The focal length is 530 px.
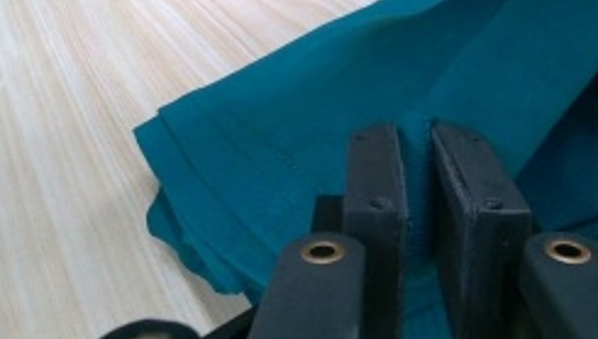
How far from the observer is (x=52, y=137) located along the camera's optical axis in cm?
27.5

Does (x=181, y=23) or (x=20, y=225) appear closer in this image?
(x=20, y=225)

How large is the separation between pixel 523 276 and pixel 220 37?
24.6 cm

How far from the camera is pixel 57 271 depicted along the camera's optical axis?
22.3 centimetres

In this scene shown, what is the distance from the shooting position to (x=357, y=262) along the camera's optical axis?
0.225ft

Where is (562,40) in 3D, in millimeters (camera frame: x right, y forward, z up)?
(66, 124, 32)

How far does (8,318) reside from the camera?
0.216 meters

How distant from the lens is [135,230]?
223 millimetres

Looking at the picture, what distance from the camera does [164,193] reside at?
212 mm

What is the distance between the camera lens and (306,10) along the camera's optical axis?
0.281 metres

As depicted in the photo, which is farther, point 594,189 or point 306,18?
point 306,18

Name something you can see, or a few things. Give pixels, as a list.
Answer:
- cloth (311,120)

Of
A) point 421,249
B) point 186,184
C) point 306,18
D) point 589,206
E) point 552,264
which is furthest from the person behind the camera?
point 306,18

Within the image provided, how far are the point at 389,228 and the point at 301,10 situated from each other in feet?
0.744

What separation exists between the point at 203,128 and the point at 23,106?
138mm

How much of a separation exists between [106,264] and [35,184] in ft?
0.224

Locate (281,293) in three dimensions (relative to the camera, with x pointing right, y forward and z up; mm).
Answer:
(-2, 64, -14)

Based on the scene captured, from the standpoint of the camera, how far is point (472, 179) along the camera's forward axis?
8.2cm
